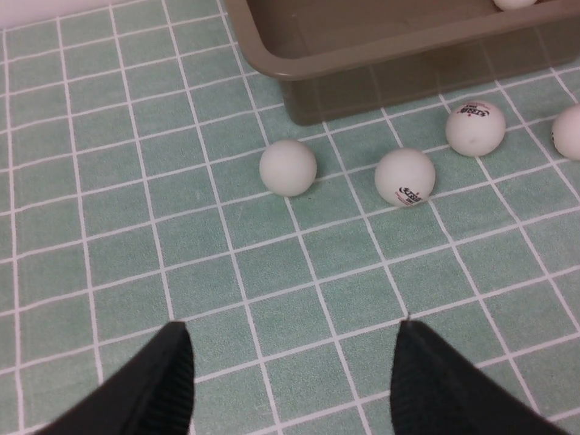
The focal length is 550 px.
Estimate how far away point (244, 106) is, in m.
0.441
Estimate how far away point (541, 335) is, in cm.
33.9
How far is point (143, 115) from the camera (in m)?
0.440
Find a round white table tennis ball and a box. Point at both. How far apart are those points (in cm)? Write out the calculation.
Round white table tennis ball: at (406, 175), depth ≈ 35.9 cm
Box: at (359, 54), depth ≈ 33.9 cm
Difference in the image plane ≈ 8.0 cm
Depth difference = 35.9 − 33.9 = 2.0 cm
Distance = √(difference in the image plane² + depth difference²) = √(8.0² + 2.0²) = 8.2 cm
